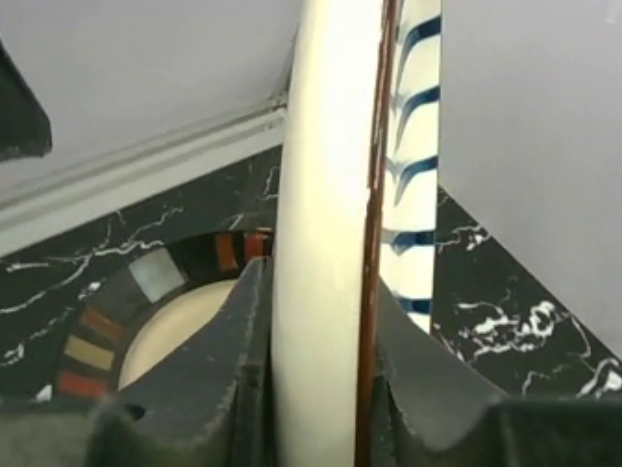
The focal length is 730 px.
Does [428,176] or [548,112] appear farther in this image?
[548,112]

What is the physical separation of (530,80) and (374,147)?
54.2cm

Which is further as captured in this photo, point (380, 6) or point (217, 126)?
point (217, 126)

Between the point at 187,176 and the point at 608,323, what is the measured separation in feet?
1.266

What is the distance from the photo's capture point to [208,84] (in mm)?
685

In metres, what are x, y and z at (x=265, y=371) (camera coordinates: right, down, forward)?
(-0.006, 0.017, 0.094)

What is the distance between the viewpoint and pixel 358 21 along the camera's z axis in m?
0.091

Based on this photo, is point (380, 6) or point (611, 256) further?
point (611, 256)

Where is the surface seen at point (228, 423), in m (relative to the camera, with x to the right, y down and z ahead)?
(-0.008, 0.018, 0.070)

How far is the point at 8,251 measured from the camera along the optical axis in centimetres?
52.8

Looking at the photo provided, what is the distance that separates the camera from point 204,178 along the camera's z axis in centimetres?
62.2

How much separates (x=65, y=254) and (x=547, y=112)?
0.396 metres

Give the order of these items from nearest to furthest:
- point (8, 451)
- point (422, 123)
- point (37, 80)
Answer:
point (8, 451), point (422, 123), point (37, 80)

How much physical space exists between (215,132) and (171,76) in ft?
0.249

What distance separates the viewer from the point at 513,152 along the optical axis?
631 mm

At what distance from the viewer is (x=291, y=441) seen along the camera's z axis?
0.088m

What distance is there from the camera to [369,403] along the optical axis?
3.11 inches

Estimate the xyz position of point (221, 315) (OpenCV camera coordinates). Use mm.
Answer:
(-14, 13, 114)

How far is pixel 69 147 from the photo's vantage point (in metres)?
0.621

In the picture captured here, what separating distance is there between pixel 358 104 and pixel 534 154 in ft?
1.846

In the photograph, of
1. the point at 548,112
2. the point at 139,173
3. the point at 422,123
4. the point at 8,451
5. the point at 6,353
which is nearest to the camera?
the point at 8,451

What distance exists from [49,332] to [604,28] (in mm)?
451

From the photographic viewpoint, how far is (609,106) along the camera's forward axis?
1.795 ft
